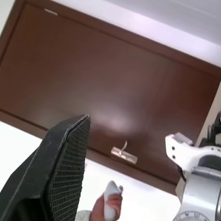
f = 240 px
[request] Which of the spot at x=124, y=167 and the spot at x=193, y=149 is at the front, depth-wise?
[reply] spot at x=193, y=149
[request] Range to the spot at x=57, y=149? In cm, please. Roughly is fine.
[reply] 7
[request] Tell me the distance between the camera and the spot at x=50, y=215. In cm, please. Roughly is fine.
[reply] 7
